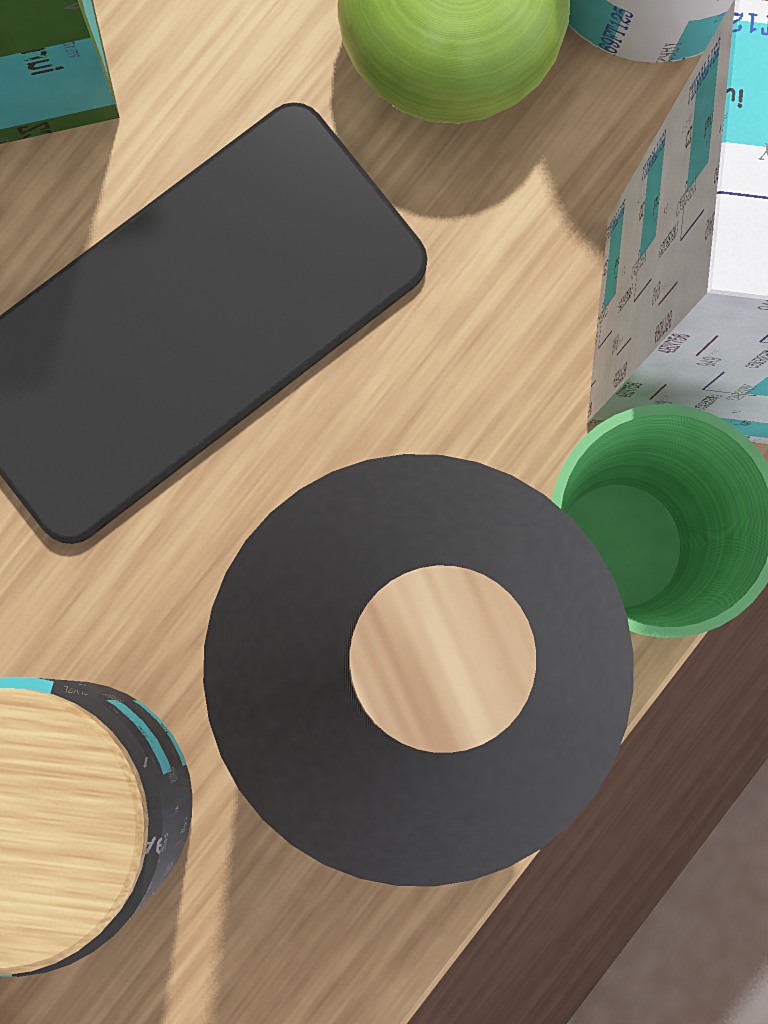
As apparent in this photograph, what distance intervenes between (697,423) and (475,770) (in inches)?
8.86

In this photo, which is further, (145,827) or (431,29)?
(431,29)

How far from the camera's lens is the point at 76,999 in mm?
585

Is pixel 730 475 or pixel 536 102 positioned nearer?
pixel 730 475

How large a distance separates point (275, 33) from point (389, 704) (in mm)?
387

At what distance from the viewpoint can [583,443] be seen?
517 millimetres

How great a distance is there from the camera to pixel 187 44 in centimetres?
61.9

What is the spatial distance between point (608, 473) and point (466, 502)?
0.794 feet

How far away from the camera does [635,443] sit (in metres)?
0.550

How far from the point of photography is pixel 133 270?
0.602 metres

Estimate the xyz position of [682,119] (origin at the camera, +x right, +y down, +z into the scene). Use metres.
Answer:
(0.079, -0.105, 0.480)

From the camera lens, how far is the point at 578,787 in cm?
35.7

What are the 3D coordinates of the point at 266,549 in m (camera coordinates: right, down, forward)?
(-0.023, 0.007, 0.359)

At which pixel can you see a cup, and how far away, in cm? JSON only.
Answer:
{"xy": [672, 515], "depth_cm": 60.2}

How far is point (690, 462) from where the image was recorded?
0.556 meters

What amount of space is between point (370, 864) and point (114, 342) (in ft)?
0.943

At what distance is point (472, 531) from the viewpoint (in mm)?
337

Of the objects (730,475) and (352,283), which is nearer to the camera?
(730,475)
